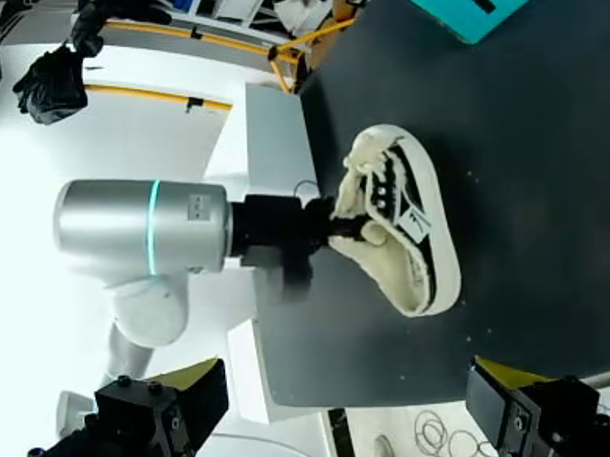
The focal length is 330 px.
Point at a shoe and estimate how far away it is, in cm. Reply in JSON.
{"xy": [429, 276], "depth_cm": 33.5}
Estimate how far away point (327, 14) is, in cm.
204.4
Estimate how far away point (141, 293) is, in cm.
30.7
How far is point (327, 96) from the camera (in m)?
0.619
